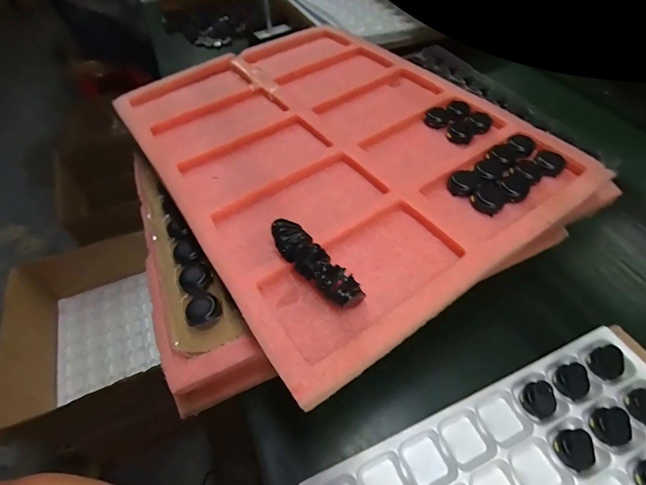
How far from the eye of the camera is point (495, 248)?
0.293 meters

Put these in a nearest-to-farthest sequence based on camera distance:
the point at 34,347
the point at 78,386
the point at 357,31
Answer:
the point at 357,31 → the point at 78,386 → the point at 34,347

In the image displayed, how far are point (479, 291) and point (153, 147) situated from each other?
1.404ft

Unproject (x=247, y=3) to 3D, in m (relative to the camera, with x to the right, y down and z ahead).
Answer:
(-0.205, -0.652, 0.940)

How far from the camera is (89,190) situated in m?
0.987

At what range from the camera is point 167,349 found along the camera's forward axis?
0.292 metres

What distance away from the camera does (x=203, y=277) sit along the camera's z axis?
0.324 m

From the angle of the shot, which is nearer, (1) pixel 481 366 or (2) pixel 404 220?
(2) pixel 404 220

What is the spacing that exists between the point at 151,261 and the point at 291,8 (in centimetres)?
74.0

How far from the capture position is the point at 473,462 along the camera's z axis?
1.013ft

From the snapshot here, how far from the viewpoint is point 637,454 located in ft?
0.988

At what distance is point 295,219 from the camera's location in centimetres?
33.1

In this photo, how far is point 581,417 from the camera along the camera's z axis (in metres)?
0.319

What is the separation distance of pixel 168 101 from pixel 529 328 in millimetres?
545

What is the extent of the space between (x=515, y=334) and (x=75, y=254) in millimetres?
894

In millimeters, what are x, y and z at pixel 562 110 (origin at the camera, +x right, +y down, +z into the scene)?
(491, -272, 706)

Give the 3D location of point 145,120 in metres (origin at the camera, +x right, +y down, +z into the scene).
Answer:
(-0.217, -0.149, 0.423)

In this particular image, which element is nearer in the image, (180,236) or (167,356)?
(167,356)

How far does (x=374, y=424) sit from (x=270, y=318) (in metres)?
0.220

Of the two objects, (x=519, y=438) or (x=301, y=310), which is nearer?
(x=301, y=310)

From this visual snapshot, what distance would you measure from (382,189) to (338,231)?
0.066 m

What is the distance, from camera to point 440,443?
1.036 ft

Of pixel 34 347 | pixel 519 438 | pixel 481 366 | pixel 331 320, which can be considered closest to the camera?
pixel 331 320
